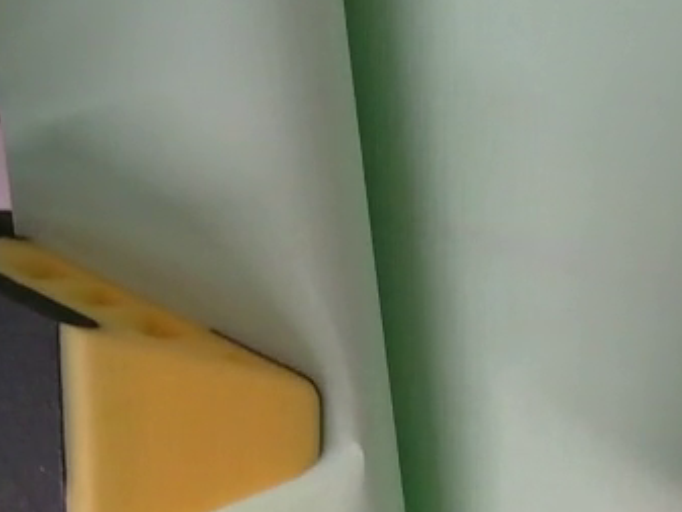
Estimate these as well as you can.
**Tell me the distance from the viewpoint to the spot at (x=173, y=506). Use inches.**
4.7 in.

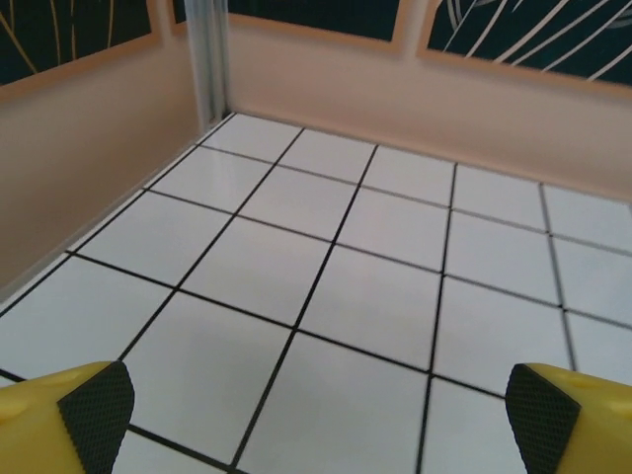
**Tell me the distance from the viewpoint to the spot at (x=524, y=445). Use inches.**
3.4 in.

